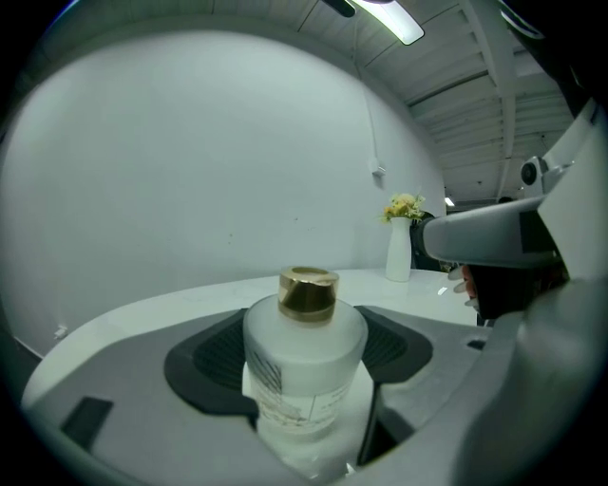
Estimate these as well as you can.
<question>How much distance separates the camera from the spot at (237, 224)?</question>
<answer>18.3 inches</answer>
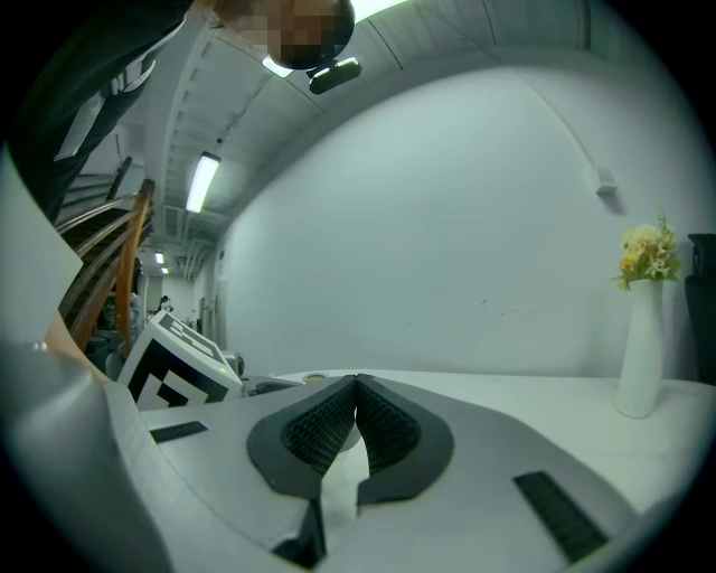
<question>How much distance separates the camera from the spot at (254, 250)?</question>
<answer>55.8 inches</answer>
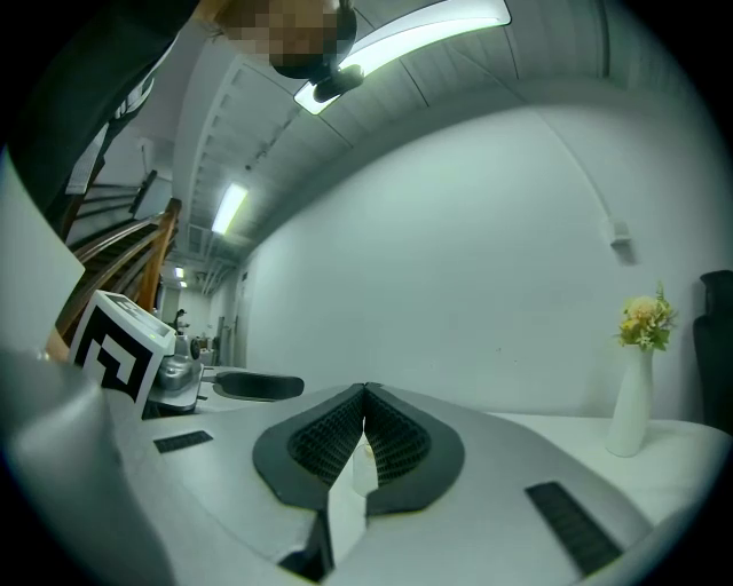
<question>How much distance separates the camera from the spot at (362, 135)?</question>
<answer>48.1 inches</answer>
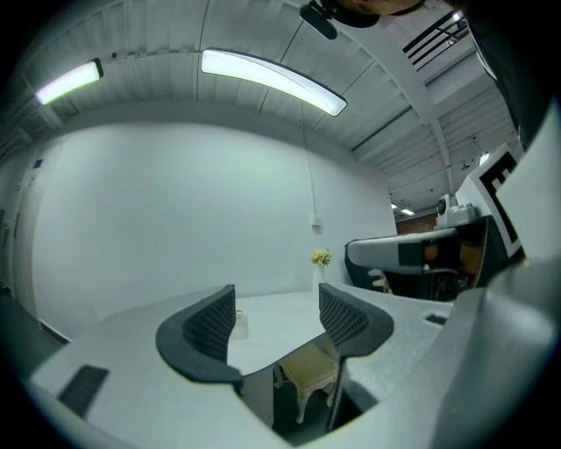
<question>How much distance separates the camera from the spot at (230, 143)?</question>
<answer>40.0 inches</answer>
